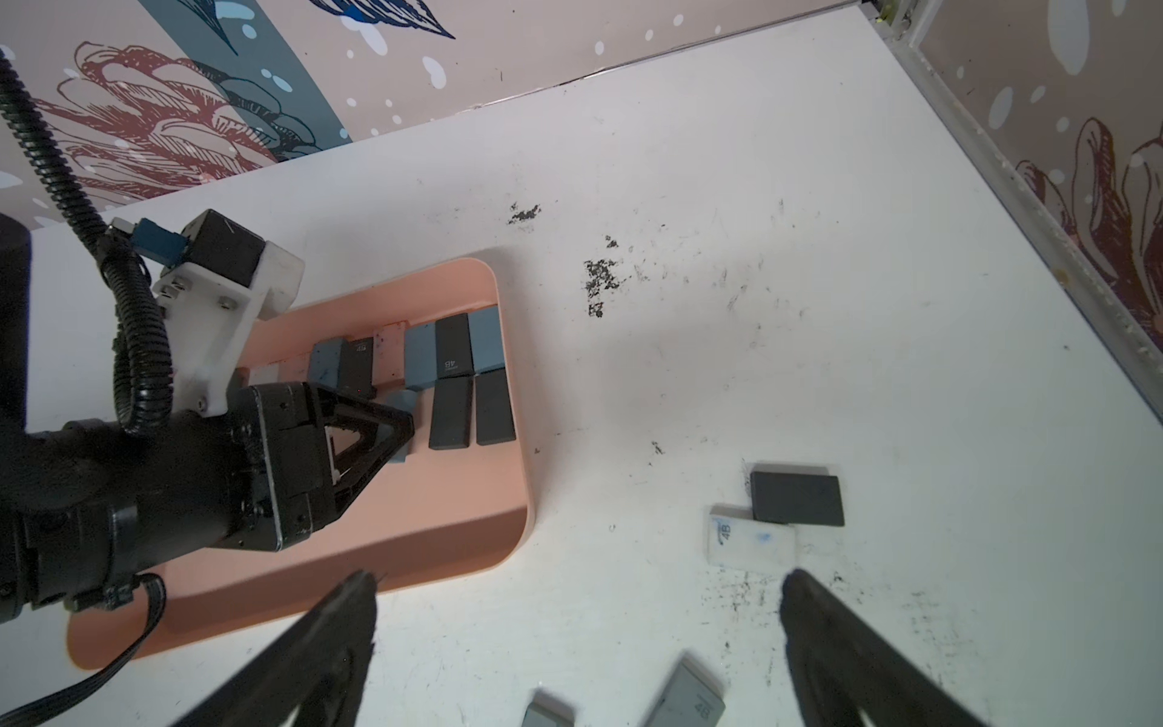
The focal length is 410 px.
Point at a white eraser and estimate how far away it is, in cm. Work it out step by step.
Location: (747, 544)
Edges: (705, 533), (795, 547)
Span in pixels = sqrt((795 - 705)**2 + (547 - 533)**2) = 91 px
Actual span ~ 4.7 cm
Depth = focal length * actual span / span in pixels = 410 * 4.7 / 91 = 21.2 cm
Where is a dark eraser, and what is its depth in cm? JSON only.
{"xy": [796, 498], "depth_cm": 22.6}
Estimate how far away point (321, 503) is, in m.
0.180
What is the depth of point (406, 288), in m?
0.292
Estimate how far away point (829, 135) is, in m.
0.327
